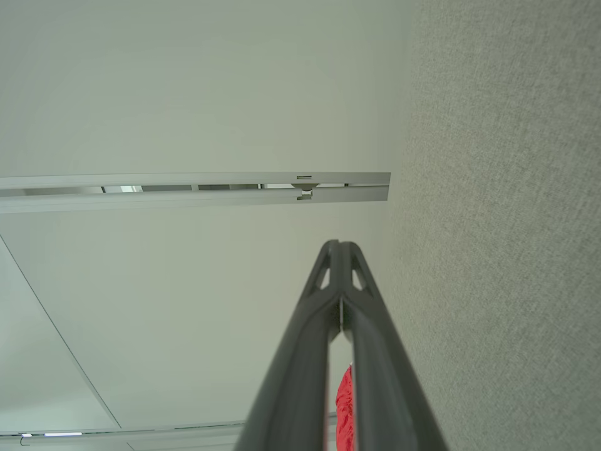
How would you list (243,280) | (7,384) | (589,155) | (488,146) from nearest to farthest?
(589,155), (488,146), (243,280), (7,384)

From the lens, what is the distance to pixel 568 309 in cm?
13.6

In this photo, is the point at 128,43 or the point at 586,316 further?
the point at 128,43

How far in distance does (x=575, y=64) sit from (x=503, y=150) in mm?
59

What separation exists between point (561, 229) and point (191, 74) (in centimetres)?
57.2

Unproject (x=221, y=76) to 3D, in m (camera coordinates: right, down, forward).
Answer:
(-0.135, -0.257, 0.543)

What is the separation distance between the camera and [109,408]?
0.962m

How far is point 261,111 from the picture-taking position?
22.52 inches

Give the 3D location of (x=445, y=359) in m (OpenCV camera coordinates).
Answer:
(0.126, 0.116, 0.257)

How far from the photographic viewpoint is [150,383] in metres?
0.920

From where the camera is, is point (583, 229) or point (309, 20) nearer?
point (583, 229)

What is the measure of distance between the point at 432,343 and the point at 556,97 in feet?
0.738

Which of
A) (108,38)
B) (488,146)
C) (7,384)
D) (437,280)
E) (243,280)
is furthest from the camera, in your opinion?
(7,384)

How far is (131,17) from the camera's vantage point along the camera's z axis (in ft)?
1.640

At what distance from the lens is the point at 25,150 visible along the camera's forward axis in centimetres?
59.8

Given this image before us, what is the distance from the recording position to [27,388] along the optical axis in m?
0.905

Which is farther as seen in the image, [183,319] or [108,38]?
[183,319]

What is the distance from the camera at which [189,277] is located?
0.739 meters

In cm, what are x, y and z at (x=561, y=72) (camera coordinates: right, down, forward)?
(12.8, -7.5, 13.6)

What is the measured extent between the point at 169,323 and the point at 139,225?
0.278 meters

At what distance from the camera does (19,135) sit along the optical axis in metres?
0.584

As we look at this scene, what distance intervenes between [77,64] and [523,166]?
25.91 inches

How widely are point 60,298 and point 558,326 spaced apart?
942 millimetres
